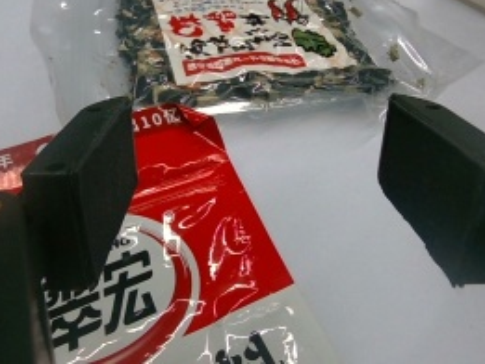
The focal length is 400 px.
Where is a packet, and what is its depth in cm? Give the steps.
Position in the image: (223, 43)
Endpoints: (34, 39), (418, 25)
Size in the image = sqrt((418 - 34)**2 + (39 - 25)**2) = 384 px
Physical size ~ 26.9 cm
Depth = focal length * physical size / size in the image = 400 * 26.9 / 384 = 28.0 cm
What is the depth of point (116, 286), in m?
0.160
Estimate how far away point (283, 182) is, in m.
0.213
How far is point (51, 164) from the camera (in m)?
0.075
